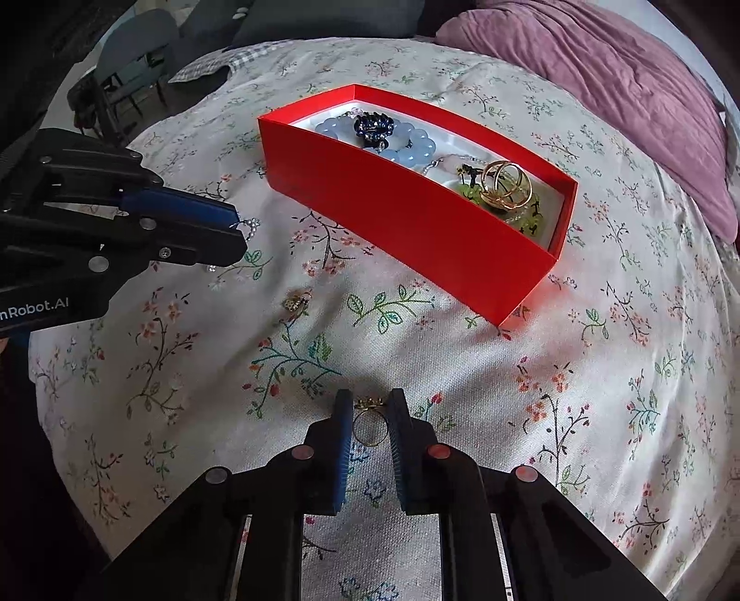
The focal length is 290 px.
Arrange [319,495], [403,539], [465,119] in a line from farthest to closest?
1. [465,119]
2. [403,539]
3. [319,495]

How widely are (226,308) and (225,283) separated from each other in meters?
0.02

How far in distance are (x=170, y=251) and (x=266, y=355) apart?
6.6 centimetres

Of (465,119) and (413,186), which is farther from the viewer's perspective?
(465,119)

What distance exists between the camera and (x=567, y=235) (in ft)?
0.57

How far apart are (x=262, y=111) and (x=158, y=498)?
35.9 centimetres

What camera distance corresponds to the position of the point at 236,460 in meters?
0.10

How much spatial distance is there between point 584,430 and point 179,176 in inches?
13.71

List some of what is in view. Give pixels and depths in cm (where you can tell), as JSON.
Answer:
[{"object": "dark chair", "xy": [134, 69]}, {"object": "gold ring", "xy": [368, 427]}, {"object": "box", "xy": [416, 217], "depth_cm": 12.2}]

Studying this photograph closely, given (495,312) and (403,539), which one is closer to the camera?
(403,539)

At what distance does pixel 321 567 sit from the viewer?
8.4 centimetres

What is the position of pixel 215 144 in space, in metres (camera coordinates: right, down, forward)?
(-0.154, -0.179, 0.210)

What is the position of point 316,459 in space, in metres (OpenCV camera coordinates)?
(-0.016, 0.040, 0.077)

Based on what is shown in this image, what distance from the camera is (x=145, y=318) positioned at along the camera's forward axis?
132 mm

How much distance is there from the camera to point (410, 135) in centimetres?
15.2

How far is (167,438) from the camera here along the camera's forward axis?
4.05 inches

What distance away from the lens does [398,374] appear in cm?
13.0

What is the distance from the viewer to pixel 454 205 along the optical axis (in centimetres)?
10.4
